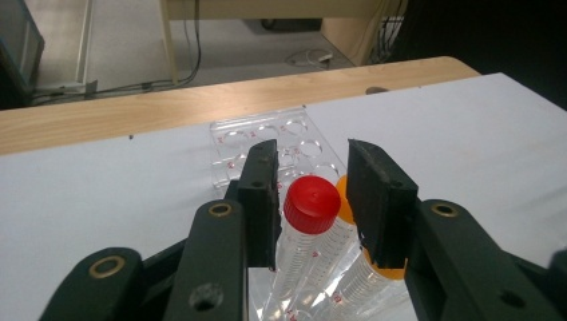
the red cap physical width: 17 millimetres.
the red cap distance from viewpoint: 94 millimetres.
